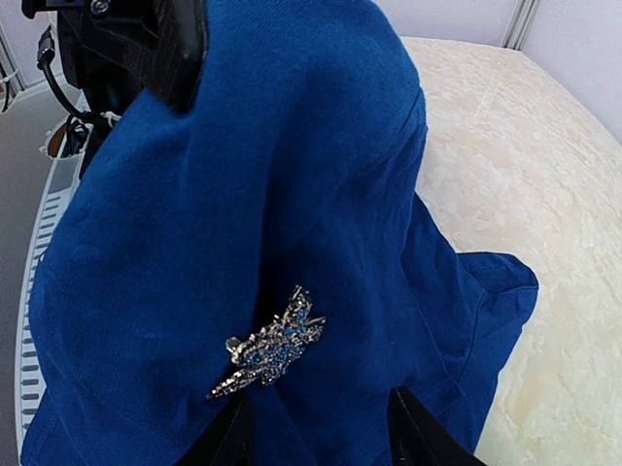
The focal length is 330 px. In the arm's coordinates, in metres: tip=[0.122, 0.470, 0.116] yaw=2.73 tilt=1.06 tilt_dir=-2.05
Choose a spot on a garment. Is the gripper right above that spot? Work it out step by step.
Garment: at (240, 199)
Spot straight below the gripper: (299, 422)
Error right in the picture ~ -0.020 m
Error up in the picture ~ 0.027 m
Picture right, in the arm's axes = (cos(yaw), sin(yaw)) = (cos(2.73), sin(2.73)) = (-0.916, 0.400)
Picture up, in the arm's axes = (-sin(yaw), cos(yaw)) = (-0.400, -0.916)
Move = error right * picture right + error up * picture up = -0.020 * (-0.916, 0.400) + 0.027 * (-0.400, -0.916) = (0.008, -0.033) m
New position = tip + move = (0.122, 0.470) + (0.008, -0.033) = (0.130, 0.437) m
Length of the move = sqrt(0.008**2 + (-0.033)**2) = 0.034 m
Lined up (within 0.02 m)? 0.034 >= 0.02, so no
